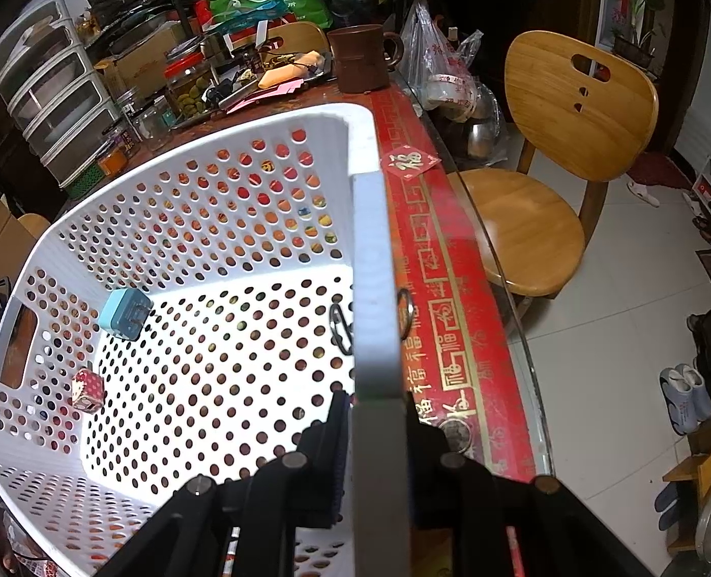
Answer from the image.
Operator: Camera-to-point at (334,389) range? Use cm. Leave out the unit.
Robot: 19.2
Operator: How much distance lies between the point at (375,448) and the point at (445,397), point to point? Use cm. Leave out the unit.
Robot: 13.2
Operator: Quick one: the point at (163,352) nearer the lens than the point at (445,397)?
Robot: no
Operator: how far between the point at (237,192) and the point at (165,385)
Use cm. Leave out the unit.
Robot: 16.0
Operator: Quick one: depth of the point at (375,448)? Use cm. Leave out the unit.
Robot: 5.9
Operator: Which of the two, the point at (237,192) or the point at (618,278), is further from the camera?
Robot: point at (618,278)
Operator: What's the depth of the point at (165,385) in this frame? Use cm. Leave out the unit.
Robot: 21.1
